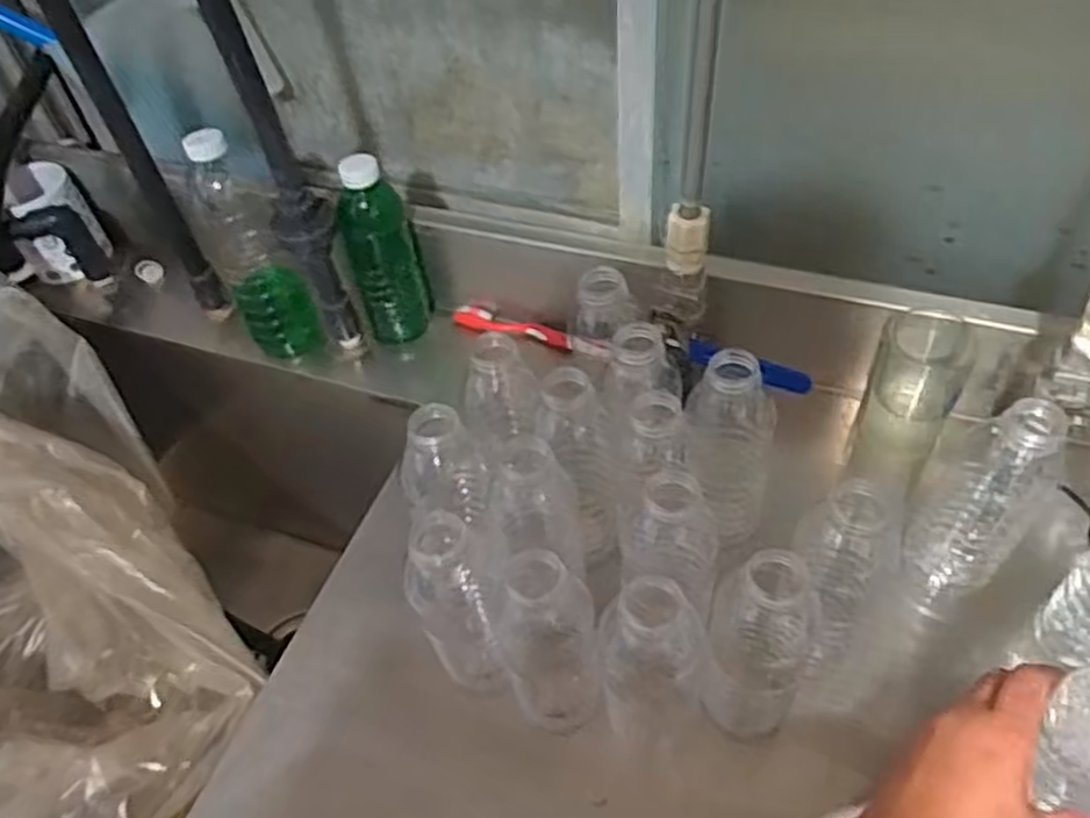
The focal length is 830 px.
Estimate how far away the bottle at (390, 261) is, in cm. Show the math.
Endpoints: (353, 153), (409, 342)
Actual size ~ 17.2 cm
Apparent size = sqrt((409 - 353)**2 + (342 - 153)**2) = 197 px
Distance from the camera = focal length * actual size / apparent size = 830 * 17.2 / 197 = 72.5 cm
